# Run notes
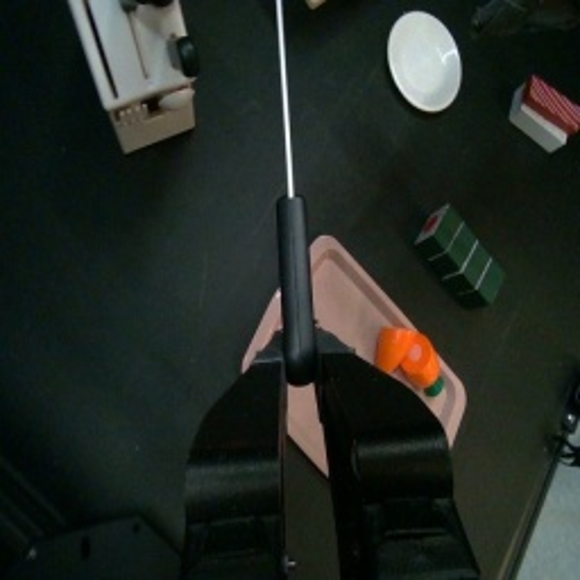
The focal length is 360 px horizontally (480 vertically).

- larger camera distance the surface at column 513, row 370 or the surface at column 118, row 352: The surface at column 513, row 370
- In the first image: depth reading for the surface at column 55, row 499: 0.298 m
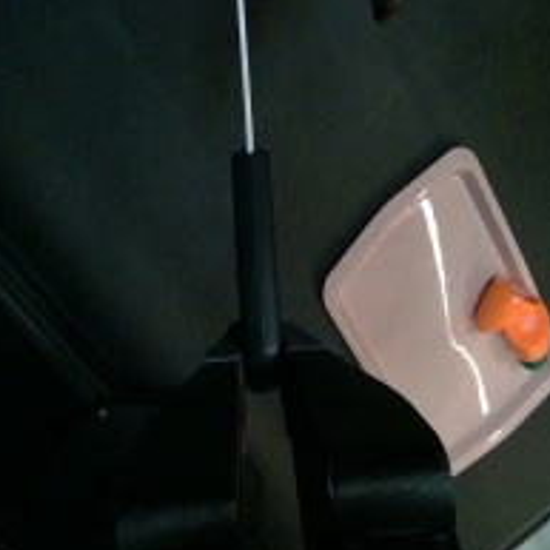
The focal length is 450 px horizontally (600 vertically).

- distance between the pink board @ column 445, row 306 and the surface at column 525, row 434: 0.148 m
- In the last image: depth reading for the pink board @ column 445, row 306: 0.381 m
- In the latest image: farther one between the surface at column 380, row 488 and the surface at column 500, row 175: The surface at column 500, row 175
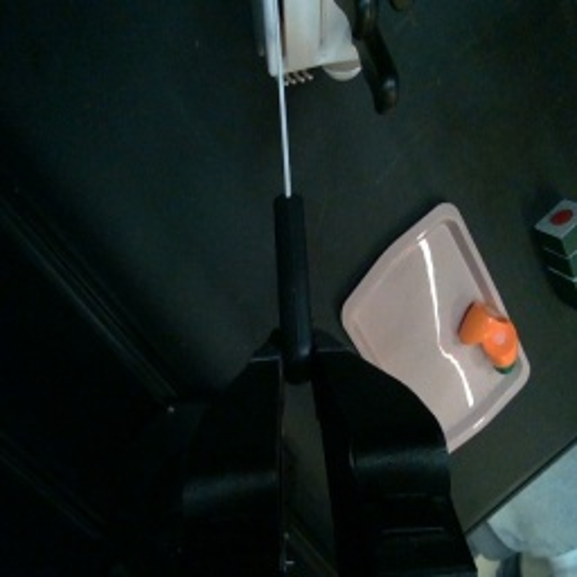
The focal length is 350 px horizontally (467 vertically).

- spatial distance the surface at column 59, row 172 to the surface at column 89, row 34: 0.094 m
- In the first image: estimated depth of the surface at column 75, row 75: 0.334 m
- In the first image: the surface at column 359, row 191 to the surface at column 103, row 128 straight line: 0.254 m
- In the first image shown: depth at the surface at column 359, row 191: 0.368 m
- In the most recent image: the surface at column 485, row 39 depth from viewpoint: 0.312 m
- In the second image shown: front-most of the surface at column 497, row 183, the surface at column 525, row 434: The surface at column 497, row 183
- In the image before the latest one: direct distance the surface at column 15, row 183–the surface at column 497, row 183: 0.370 m
